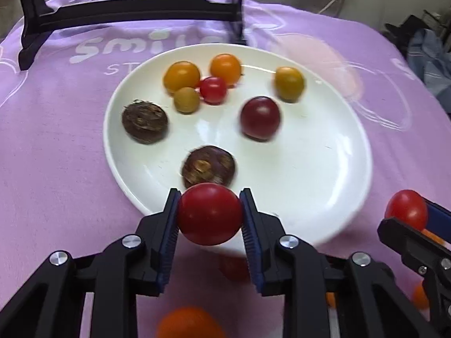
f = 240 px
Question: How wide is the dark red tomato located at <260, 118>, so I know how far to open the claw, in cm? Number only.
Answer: 4

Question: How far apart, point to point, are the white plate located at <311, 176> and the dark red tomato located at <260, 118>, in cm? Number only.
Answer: 7

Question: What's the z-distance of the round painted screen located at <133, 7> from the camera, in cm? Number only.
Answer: 33

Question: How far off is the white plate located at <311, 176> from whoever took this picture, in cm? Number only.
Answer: 21

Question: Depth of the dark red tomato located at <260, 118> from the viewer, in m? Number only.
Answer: 0.21

